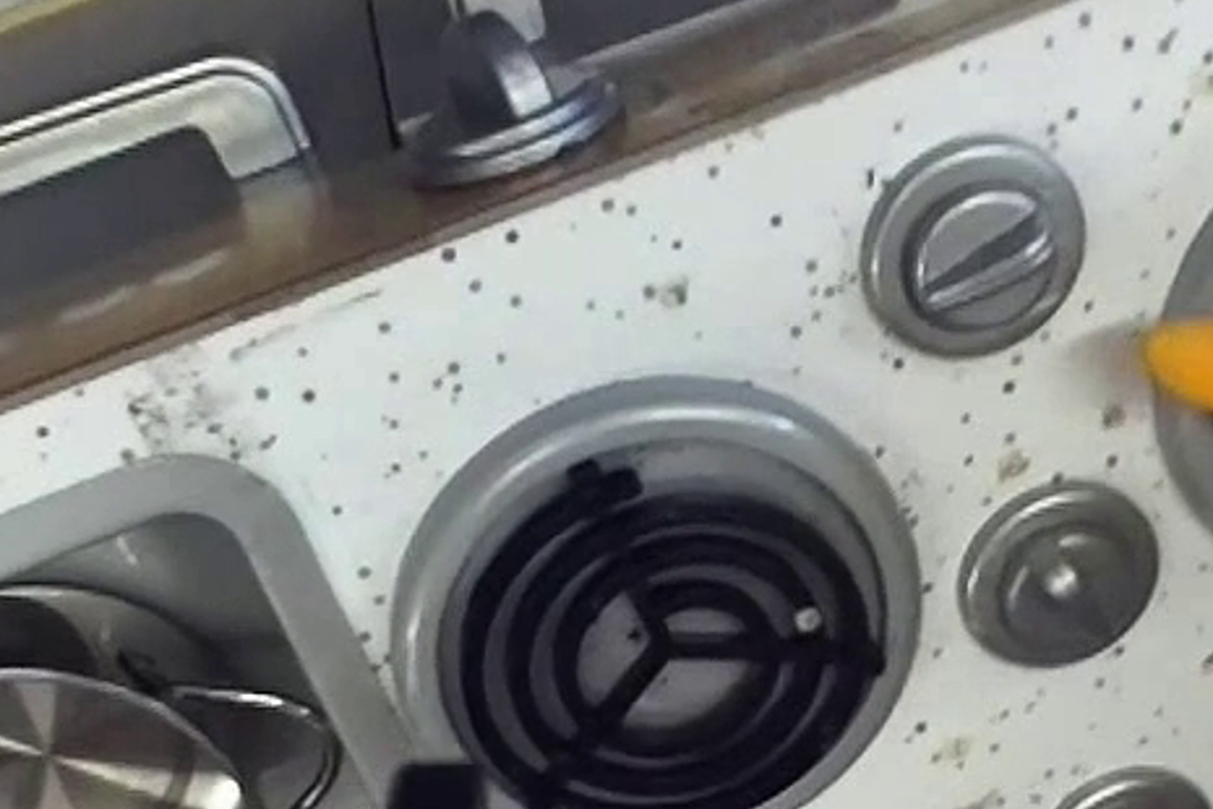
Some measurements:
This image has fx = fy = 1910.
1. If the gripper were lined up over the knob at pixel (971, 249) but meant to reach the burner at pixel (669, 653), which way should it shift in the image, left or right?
Left.
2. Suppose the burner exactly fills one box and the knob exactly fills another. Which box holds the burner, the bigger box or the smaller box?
The bigger box.
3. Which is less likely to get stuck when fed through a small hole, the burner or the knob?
The knob.
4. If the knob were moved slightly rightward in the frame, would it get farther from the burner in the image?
Yes.
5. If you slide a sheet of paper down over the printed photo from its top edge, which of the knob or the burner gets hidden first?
The knob.
